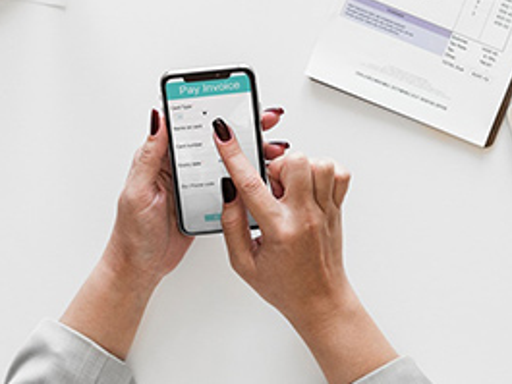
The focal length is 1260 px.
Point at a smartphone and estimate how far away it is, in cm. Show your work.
Position in the image: (199, 139)
Endpoints: (198, 234), (215, 70)
Span in the image = √((215 − 198)² + (234 − 70)²) = 165 px
True span ≈ 13.0 cm
Distance = focal length × true span ÷ span in the image = 1260 × 13.0 ÷ 165 = 99.3 cm
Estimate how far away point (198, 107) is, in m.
0.986
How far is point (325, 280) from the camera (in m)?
0.996
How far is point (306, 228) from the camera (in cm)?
97.7
